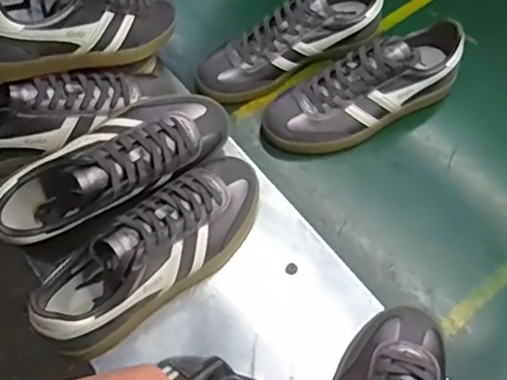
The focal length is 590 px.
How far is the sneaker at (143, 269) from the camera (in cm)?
58.0
